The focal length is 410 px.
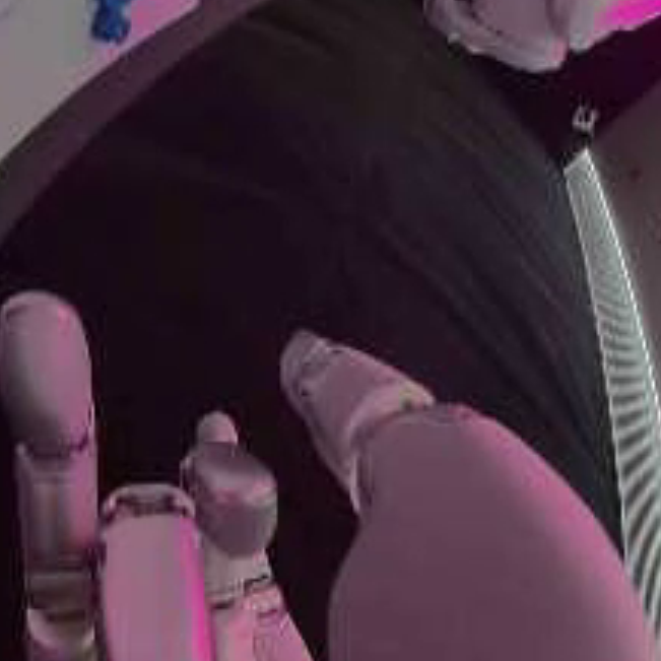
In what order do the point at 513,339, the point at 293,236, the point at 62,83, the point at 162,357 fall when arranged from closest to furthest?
1. the point at 62,83
2. the point at 162,357
3. the point at 293,236
4. the point at 513,339

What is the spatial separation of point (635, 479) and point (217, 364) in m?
1.615

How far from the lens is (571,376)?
4.867 ft

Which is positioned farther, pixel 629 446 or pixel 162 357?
pixel 629 446

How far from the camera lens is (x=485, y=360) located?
1150 millimetres

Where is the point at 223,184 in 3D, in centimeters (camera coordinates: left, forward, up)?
(23.2, 90.4, 26.8)

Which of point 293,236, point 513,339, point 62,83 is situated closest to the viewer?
point 62,83

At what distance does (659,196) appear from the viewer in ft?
6.740

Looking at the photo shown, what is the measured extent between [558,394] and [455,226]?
0.603 meters

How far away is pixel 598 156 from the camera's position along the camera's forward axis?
9.329 ft

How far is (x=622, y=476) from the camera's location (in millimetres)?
1377

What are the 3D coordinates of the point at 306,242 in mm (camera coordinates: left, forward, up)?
(55, 952, 163)

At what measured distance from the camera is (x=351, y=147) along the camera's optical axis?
4.138 feet

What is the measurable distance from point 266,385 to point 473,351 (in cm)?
66.6

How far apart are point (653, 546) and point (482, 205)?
1.254 metres

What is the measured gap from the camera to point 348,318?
91.3cm

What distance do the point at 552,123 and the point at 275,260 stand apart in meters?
3.148

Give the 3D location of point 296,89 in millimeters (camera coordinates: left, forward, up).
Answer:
(103, 1258, 611)

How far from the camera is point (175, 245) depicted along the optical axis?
75.8cm

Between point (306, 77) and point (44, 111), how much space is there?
1.216 metres

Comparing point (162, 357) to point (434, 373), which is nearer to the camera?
point (162, 357)

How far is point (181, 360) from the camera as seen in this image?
65.6 centimetres

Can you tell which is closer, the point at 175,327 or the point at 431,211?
the point at 175,327
